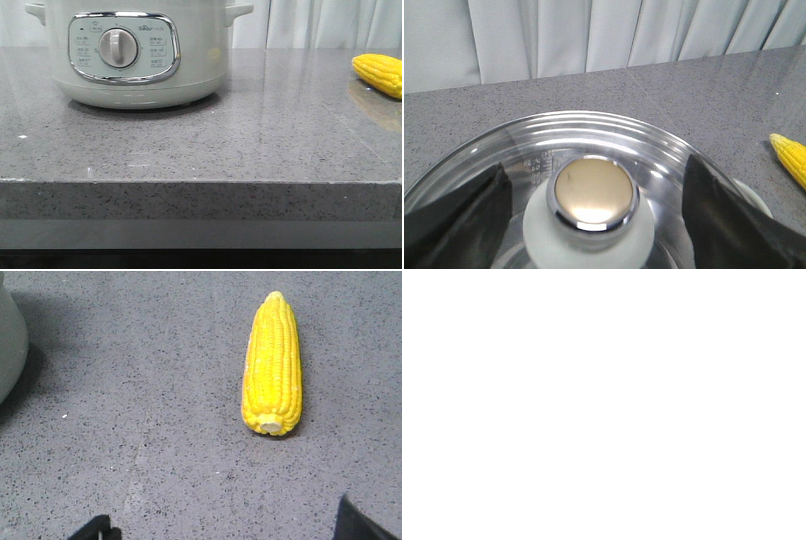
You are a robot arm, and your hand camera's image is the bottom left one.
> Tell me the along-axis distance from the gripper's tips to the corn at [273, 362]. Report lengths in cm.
Still 21.7cm.
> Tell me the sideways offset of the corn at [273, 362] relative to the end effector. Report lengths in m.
It comes to 0.043m to the right.
